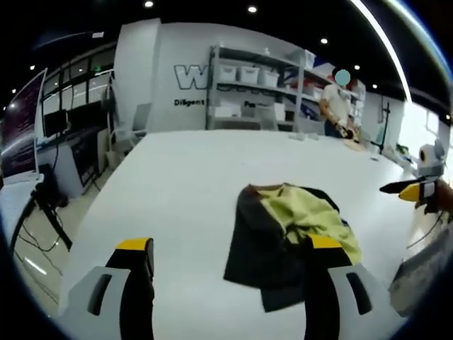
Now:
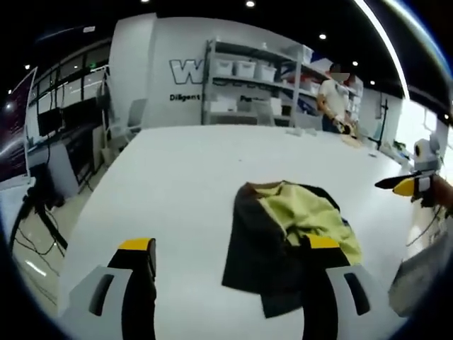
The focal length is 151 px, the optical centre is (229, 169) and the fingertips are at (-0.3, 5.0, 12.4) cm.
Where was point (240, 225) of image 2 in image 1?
[243, 225]
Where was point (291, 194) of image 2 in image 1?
[290, 194]
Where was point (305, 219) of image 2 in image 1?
[304, 218]
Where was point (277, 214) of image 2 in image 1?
[277, 213]
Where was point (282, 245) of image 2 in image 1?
[282, 242]
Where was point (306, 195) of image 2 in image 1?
[306, 197]
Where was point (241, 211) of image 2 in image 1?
[244, 211]
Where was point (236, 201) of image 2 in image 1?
[238, 201]
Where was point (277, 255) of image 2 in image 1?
[276, 251]
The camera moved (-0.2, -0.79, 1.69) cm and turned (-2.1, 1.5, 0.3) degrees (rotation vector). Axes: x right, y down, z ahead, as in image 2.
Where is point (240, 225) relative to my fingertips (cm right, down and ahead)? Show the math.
In image 1: (243, 225)
Lens distortion: small
With the camera's turn undone = (243, 225) rotated by (2.1, -1.5, -0.3) degrees = (239, 219)
Disparity in y = 219 − 225 = -6 px, too small to triangulate
Depth by eye ≈ 26.5 cm
Right of the camera ≈ 2.0 cm
Down from the camera ≈ 10.4 cm
Offset = (right, down, depth) − fingertips = (2.0, 10.4, 26.5) − (-0.3, 5.0, 12.4) = (2.3, 5.4, 14.1) cm
Would the fingertips close on that exact spot? no
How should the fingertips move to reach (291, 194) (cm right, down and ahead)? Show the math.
In image 1: (290, 194)
Lens distortion: small
With the camera's turn undone = (290, 194) rotated by (2.1, -1.5, -0.3) degrees = (285, 188)
Disparity in x = 285 − 291 = -6 px, too small to triangulate
Depth by eye ≈ 27.3 cm
Right of the camera ≈ 12.0 cm
Down from the camera ≈ 4.8 cm
Offset = (right, down, depth) − fingertips = (12.0, 4.8, 27.3) − (-0.3, 5.0, 12.4) = (12.3, -0.2, 14.9) cm
Would the fingertips close on that exact spot? no
